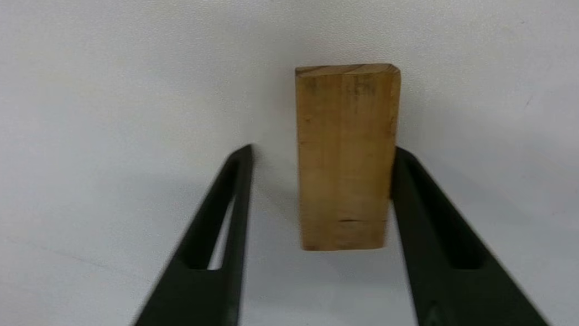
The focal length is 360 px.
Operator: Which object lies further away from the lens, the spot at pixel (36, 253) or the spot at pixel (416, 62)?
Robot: spot at pixel (36, 253)
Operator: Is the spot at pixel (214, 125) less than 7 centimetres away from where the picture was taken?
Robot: no
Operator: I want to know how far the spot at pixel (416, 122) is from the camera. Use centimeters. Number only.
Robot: 13.7
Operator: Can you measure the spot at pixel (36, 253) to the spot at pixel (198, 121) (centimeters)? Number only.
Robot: 9.5
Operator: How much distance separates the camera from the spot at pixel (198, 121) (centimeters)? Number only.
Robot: 13.2
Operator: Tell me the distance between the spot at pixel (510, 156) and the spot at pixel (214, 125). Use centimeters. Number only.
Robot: 11.9
